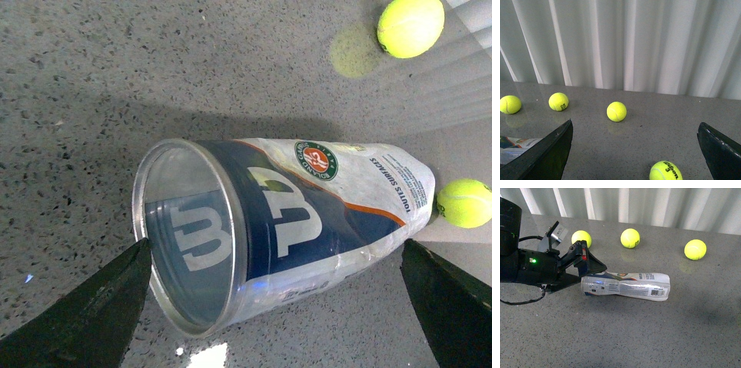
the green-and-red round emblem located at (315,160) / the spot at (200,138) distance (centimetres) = 6.6
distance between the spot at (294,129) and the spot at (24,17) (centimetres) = 17.0
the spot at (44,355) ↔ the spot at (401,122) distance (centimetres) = 41.5
